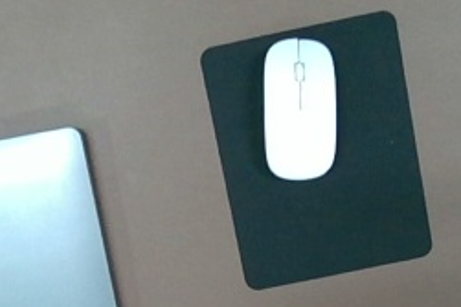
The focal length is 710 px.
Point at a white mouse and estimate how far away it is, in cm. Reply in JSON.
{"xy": [298, 65], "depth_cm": 56.6}
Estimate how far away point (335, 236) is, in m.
0.614
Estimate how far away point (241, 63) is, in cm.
59.0
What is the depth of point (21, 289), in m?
0.615
